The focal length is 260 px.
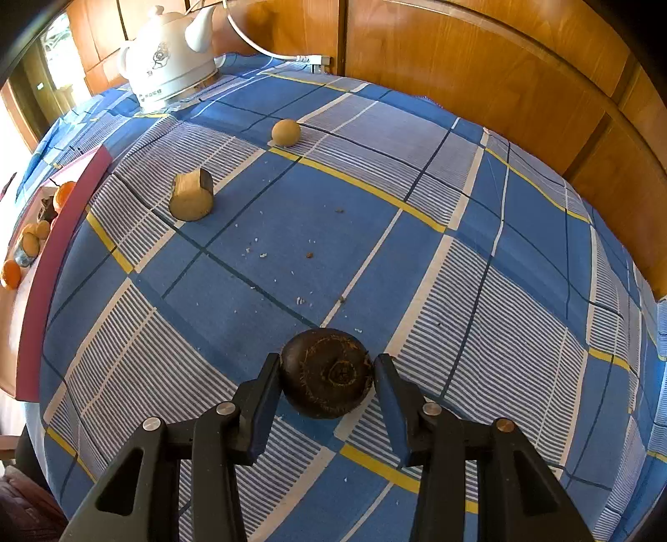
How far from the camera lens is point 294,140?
19.7 cm

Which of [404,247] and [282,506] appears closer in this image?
[282,506]

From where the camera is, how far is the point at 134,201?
0.172m

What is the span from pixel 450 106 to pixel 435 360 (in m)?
0.349

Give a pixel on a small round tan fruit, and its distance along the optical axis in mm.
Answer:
[285,133], 189 mm

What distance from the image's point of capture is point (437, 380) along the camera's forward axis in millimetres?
127

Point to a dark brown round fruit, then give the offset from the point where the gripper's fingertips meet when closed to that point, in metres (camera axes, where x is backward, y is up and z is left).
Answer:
[327,371], offset (0.023, 0.002, 0.001)

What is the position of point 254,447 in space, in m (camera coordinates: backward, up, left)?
(-0.064, -0.046, 0.022)

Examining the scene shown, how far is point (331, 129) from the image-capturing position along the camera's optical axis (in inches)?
8.39

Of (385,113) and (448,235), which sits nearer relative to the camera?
(448,235)

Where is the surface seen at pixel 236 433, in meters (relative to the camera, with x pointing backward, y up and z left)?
(-0.067, -0.044, 0.028)

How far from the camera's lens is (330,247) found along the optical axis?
0.529 ft

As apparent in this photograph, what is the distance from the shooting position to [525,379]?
127 mm

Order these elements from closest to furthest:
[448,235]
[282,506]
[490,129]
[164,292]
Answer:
[282,506] → [164,292] → [448,235] → [490,129]

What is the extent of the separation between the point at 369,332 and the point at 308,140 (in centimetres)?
17.9

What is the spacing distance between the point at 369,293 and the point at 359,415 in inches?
2.73

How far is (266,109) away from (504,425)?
328 millimetres

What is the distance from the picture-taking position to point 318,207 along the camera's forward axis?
17.4 cm

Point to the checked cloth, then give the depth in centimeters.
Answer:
[417, 175], 19.0 centimeters

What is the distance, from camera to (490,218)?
0.175 m
